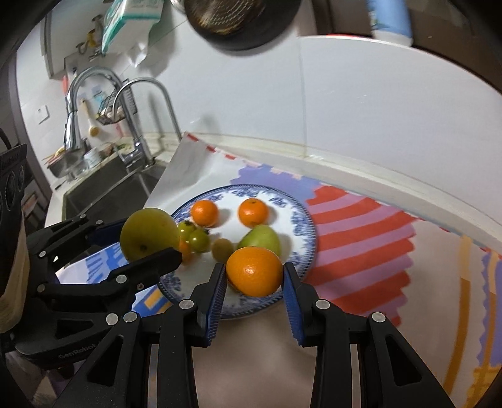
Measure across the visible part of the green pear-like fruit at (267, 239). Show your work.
Actual size ~ 3.6 cm
Edges: (245, 235), (280, 242)
Apparent size = sqrt((280 - 245)**2 + (242 - 235)**2) = 36 px
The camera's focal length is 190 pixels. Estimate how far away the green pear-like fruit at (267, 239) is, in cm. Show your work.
Depth = focal length * actual size / apparent size = 190 * 3.6 / 36 = 19.0 cm
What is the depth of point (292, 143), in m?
0.315
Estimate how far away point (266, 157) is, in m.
0.350
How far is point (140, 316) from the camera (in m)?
0.065
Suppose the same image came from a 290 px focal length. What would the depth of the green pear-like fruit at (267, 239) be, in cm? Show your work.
Depth = focal length * actual size / apparent size = 290 * 3.6 / 36 = 29.0 cm
